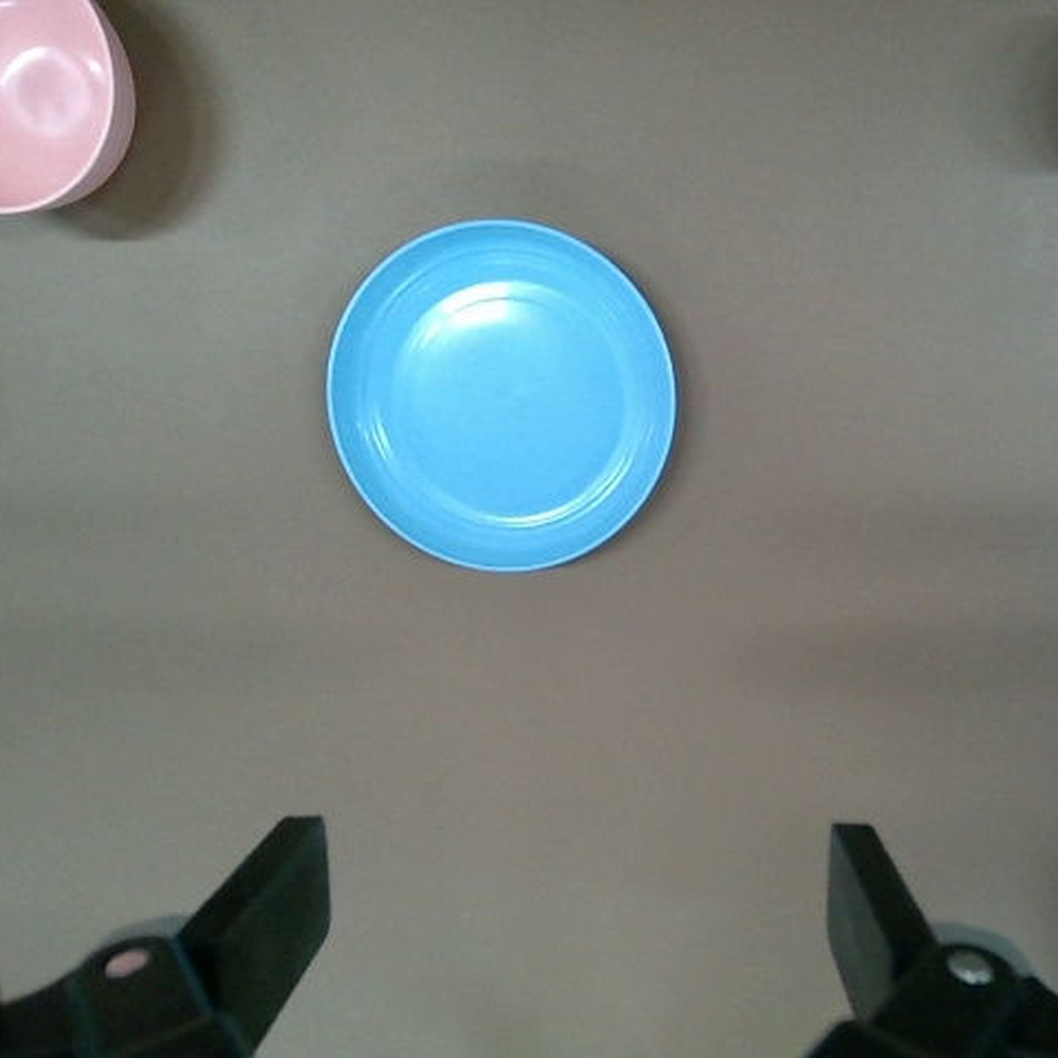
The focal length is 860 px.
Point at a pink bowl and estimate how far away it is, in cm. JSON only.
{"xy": [31, 78], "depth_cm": 46.2}
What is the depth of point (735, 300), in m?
0.493
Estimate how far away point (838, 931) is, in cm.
13.9
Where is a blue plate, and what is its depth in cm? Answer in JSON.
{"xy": [501, 386], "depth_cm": 50.1}
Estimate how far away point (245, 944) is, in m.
0.118
